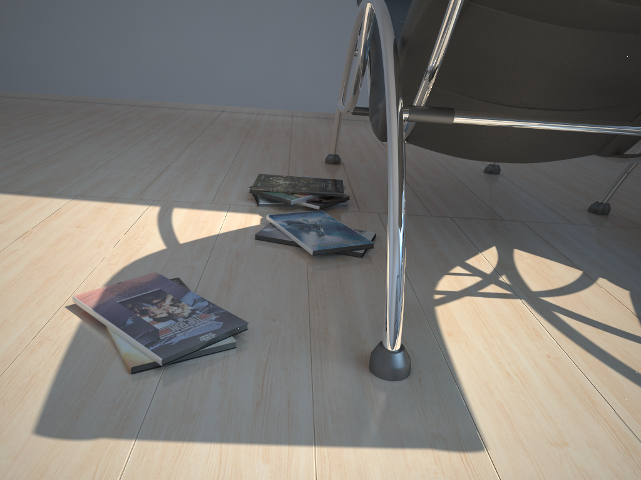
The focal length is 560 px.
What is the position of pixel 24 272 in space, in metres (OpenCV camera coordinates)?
(-0.67, 0.07, 1.25)

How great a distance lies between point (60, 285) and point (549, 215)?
1.62m

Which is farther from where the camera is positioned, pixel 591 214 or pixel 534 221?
pixel 591 214

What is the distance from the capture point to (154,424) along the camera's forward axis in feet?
2.64

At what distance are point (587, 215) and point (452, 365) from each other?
1312mm

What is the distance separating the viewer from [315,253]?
1.44 metres

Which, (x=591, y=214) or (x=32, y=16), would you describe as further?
(x=32, y=16)

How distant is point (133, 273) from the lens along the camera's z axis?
129 cm

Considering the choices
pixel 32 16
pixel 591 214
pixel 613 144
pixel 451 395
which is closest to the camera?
pixel 451 395

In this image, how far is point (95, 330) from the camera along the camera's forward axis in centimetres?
104

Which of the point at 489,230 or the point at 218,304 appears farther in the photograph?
the point at 489,230

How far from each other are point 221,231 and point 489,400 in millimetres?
933

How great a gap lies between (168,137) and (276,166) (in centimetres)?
80

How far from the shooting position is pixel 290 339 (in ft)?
3.47

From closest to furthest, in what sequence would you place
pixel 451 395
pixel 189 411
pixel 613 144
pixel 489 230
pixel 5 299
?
pixel 189 411 < pixel 451 395 < pixel 5 299 < pixel 613 144 < pixel 489 230

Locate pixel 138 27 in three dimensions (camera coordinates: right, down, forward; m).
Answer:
(-1.25, -1.45, 3.79)

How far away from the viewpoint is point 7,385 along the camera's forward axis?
2.84 ft

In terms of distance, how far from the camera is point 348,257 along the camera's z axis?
1.48 metres

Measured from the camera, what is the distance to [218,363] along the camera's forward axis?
3.17 feet

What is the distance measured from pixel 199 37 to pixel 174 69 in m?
0.29

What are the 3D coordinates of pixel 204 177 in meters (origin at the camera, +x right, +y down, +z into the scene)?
(-0.46, -0.25, 2.18)

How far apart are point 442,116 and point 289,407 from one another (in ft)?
1.99

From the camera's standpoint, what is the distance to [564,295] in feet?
4.42
